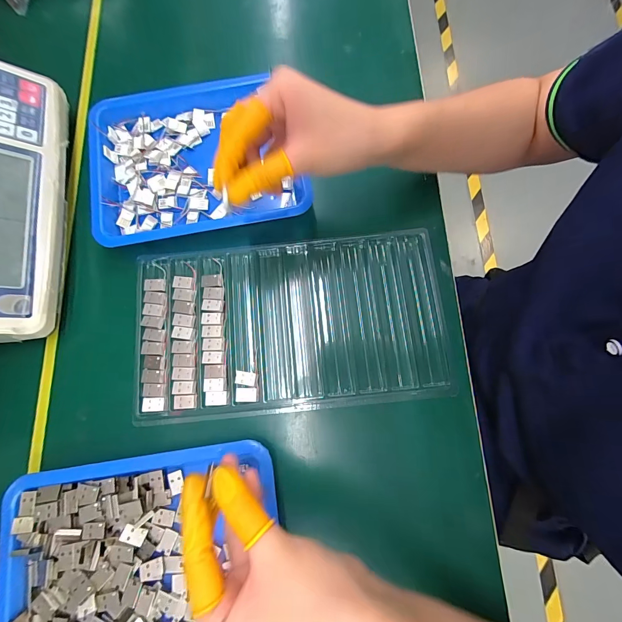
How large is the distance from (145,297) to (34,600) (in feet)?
0.826

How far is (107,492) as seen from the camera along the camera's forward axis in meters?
0.271

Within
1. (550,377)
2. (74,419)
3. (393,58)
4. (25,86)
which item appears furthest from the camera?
(393,58)

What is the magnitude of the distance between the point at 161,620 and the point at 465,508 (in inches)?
10.31

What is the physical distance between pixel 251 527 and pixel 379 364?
0.178m

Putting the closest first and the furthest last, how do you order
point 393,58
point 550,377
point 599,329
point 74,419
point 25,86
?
point 599,329, point 550,377, point 74,419, point 25,86, point 393,58

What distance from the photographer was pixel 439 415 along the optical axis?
0.302 metres

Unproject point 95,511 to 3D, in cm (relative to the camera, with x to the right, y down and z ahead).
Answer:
(-17.5, 16.3, 26.9)

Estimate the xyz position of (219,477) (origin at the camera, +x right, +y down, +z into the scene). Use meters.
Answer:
(-0.053, 0.097, 0.192)

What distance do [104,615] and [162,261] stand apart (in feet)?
0.972

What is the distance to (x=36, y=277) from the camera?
29.9 centimetres

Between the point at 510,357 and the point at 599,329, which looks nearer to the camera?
the point at 599,329

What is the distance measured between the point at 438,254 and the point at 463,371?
0.383 ft

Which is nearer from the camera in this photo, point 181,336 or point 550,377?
point 550,377

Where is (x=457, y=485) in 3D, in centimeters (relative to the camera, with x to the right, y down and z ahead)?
(13.0, 15.4, 29.2)

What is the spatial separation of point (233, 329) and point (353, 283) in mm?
127

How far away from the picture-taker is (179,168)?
0.354 metres

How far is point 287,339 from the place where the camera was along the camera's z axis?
1.044ft

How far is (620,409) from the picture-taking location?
0.206 m

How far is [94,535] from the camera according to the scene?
26.3 centimetres

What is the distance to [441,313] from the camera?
32.5cm

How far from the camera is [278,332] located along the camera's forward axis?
1.047 feet
